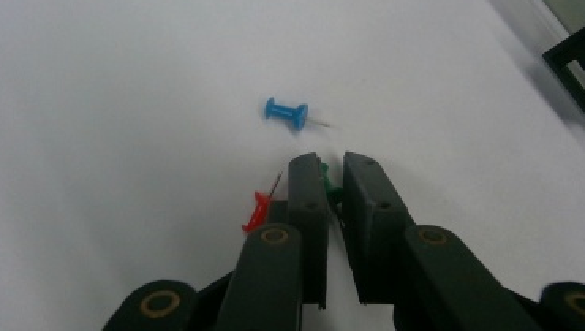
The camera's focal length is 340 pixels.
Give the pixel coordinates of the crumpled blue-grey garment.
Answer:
Not visible
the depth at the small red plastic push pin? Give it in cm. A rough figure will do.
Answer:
11
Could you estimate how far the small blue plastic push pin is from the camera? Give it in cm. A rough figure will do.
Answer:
11
